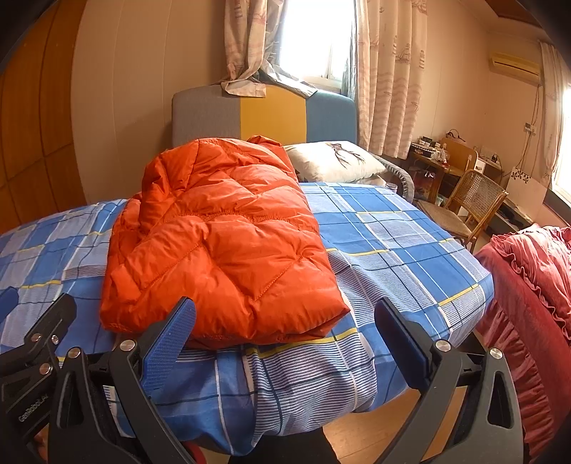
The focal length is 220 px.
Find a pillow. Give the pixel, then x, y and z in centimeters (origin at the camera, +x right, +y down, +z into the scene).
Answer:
(335, 160), at (22.0, -35.0, 92.6)

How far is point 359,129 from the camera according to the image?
1304 mm

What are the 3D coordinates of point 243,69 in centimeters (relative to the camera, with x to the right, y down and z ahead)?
(-23.7, -94.5, 94.4)

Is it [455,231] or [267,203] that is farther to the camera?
[455,231]

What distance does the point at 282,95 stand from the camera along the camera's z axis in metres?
1.05

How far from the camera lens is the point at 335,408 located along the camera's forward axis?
18.4 cm

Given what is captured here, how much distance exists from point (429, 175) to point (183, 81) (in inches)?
76.00

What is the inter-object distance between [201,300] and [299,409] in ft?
0.48

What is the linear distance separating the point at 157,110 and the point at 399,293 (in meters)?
1.56

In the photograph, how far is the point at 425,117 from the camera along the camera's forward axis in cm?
154.5

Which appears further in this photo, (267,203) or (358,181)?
(358,181)

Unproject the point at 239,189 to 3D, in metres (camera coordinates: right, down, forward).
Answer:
(-0.056, -0.060, 0.258)

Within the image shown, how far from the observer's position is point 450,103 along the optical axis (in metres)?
1.48

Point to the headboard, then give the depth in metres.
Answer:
(264, 114), 1.060 metres

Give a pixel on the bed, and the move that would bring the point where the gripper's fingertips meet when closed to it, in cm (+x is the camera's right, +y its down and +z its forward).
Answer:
[410, 243], offset (27.8, -2.8, 31.5)

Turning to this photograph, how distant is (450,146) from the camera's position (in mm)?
1564

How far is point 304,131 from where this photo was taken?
1.16 meters

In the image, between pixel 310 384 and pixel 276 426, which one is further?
pixel 310 384

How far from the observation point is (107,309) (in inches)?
5.89

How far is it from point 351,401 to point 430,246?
400 millimetres
